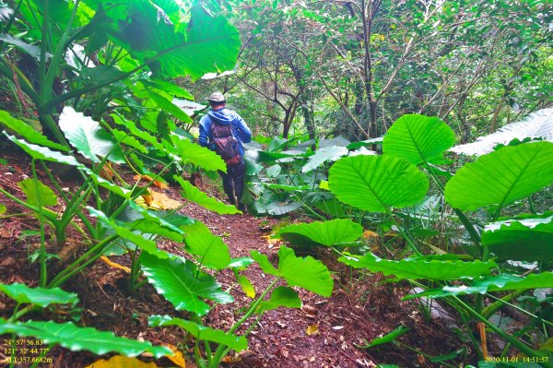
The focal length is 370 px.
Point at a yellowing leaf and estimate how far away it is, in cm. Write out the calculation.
Pixel: (158, 201)
Edge pixels: (136, 198), (182, 205)
Size in the image = sqrt((182 - 136)^2 + (205 - 198)^2) = 47 px
True size ≈ 39.4 cm
Distance = focal length * true size / size in the image = 370 * 39.4 / 47 = 310.2 cm
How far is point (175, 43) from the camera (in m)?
2.800
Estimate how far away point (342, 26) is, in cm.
475.0
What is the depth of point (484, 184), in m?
2.224
